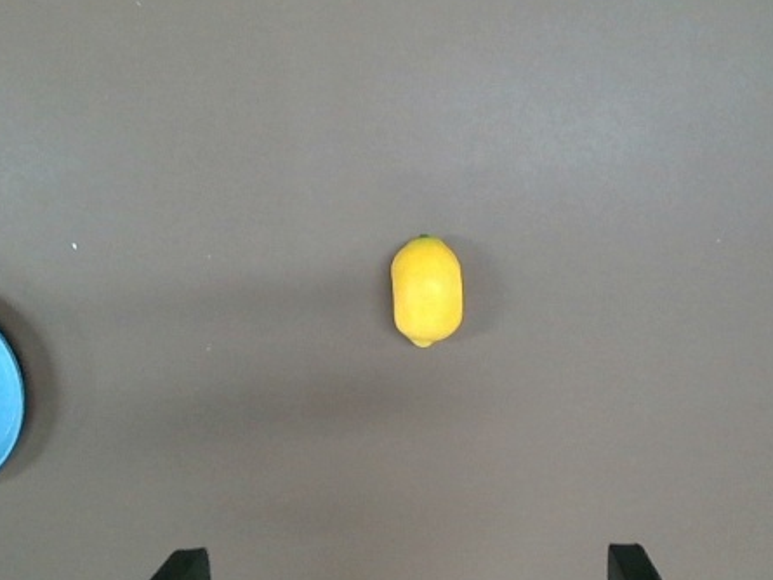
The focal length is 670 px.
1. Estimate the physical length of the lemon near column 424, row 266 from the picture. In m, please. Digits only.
0.088
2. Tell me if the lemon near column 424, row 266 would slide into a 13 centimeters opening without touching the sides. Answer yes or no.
Yes.
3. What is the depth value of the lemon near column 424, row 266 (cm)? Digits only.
53.5
